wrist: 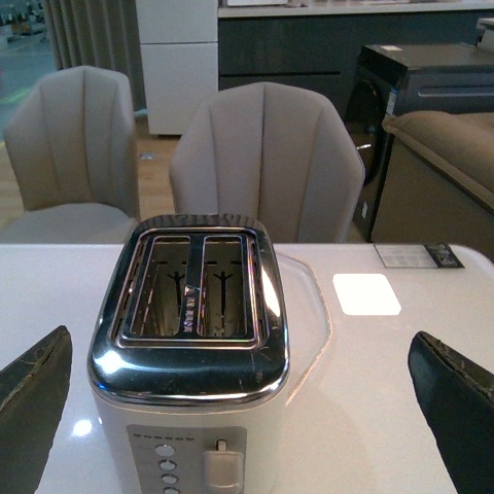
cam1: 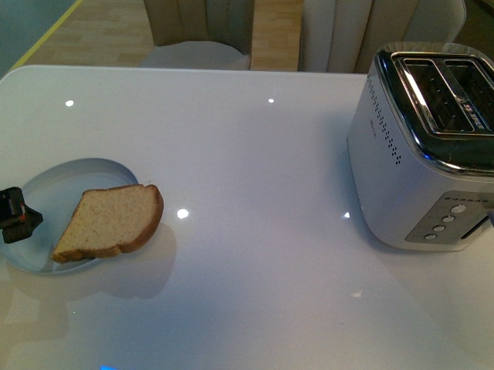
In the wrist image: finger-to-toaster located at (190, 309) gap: 24 cm
